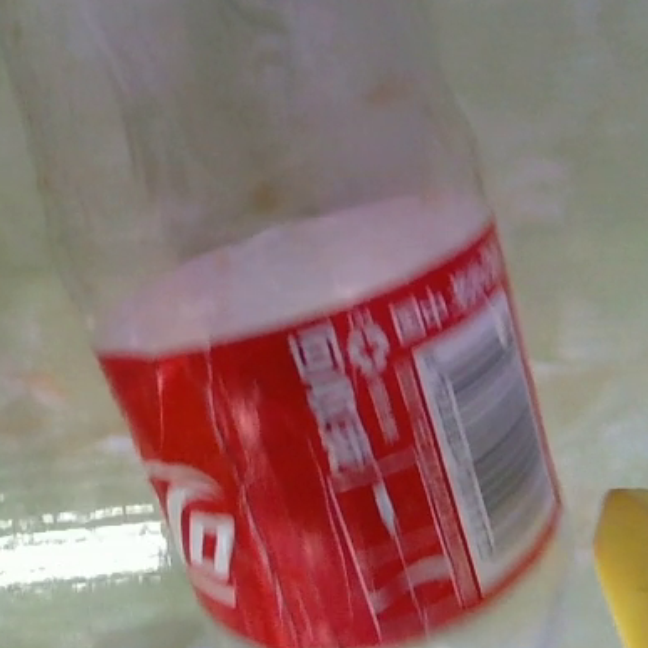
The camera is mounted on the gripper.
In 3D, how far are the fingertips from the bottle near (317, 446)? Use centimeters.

2.5 centimeters

